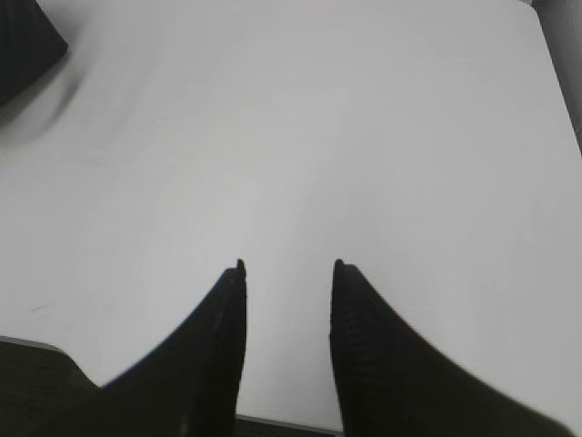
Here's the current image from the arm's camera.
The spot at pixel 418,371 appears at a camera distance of 2.8 inches.
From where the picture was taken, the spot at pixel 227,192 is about 16.4 inches away.
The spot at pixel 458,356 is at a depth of 13.4 inches.
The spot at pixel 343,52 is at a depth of 21.4 inches.
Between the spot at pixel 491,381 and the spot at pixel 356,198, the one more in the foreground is the spot at pixel 491,381.
